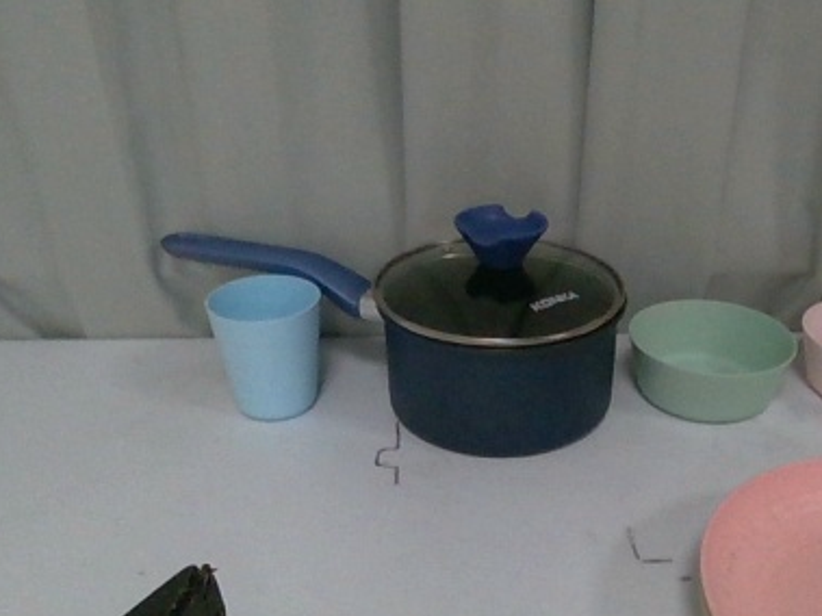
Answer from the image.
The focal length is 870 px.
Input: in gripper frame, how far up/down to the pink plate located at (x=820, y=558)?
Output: down: 0.241 m
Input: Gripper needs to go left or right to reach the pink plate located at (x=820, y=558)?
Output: right
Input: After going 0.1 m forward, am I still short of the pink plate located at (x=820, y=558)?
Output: yes
